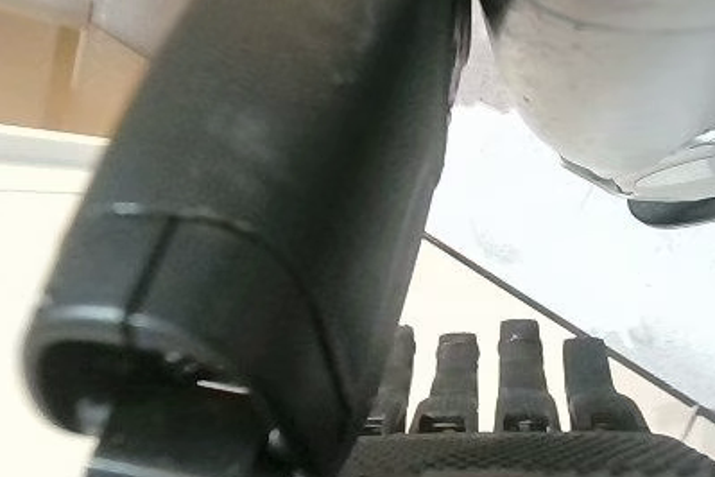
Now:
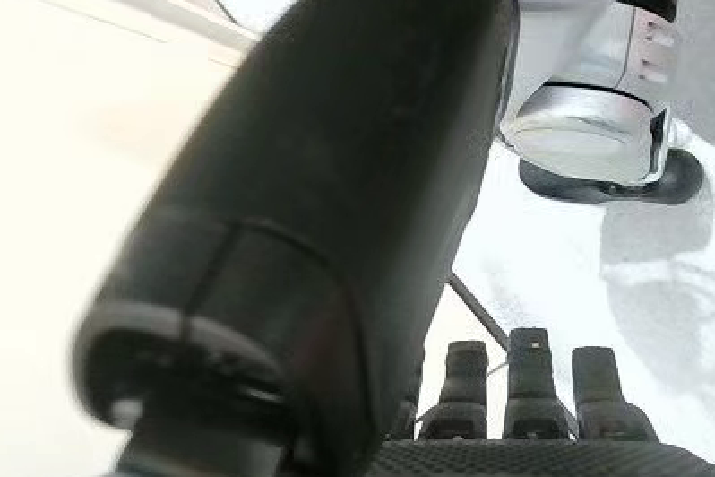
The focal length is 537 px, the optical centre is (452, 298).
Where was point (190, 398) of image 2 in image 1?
on the gripper
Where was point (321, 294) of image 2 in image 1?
on the gripper
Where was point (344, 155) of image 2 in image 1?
on the gripper
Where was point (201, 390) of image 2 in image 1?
on the gripper
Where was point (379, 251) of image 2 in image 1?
on the gripper
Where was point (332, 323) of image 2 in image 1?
on the gripper
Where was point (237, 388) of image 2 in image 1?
on the gripper
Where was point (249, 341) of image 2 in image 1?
on the gripper
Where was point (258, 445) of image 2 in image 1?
on the gripper
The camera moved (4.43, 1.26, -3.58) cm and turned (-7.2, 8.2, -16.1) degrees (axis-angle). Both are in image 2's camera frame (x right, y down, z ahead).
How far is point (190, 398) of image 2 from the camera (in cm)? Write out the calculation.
In image 1: it moves with the camera, so can't triangulate
Depth ≈ 5.3 cm
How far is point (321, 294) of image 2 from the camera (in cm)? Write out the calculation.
In image 1: it moves with the camera, so can't triangulate
Depth ≈ 5.2 cm
